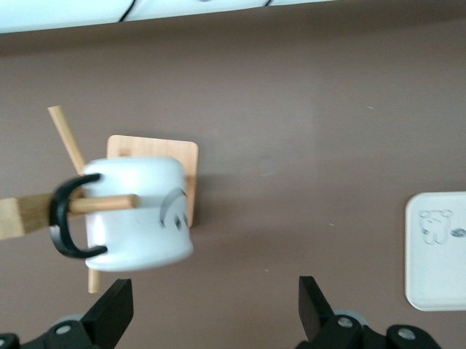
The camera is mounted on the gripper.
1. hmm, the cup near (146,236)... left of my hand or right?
Left
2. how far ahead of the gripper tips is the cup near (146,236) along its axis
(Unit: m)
~0.064m
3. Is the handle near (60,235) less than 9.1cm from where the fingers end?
No
